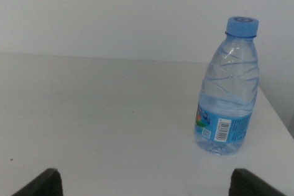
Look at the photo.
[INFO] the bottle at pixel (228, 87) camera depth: 13 inches
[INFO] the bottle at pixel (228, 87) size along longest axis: 6 inches
